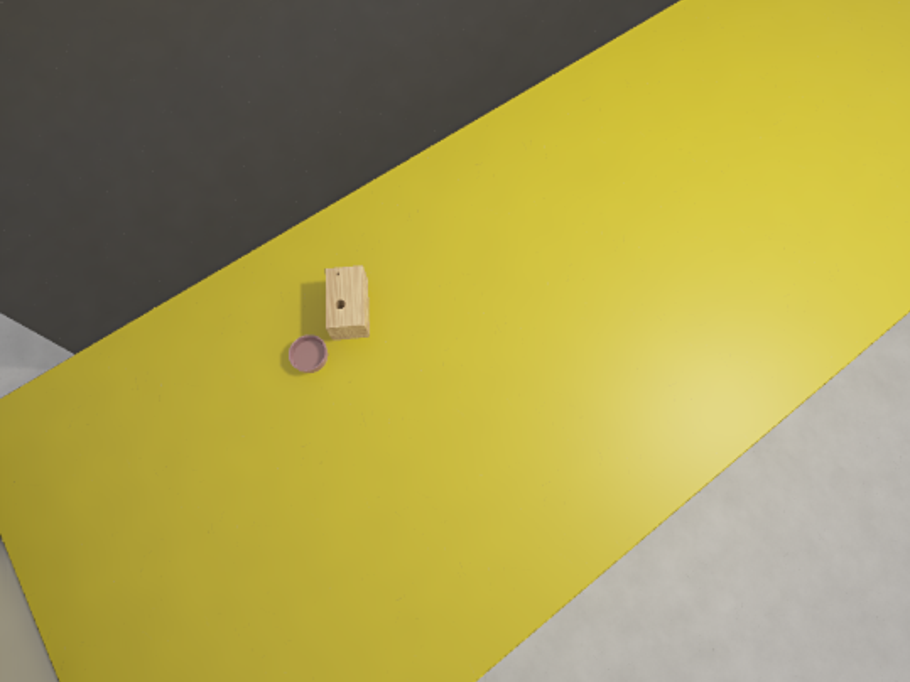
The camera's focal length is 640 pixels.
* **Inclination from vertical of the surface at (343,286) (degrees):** 90°
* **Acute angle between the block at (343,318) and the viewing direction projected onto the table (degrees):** 1°
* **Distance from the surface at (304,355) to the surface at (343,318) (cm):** 8.2 cm
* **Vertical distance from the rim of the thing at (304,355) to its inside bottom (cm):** 1.2 cm
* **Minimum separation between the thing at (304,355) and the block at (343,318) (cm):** 1.1 cm
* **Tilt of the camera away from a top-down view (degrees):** 20°
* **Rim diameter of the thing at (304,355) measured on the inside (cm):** 4.7 cm
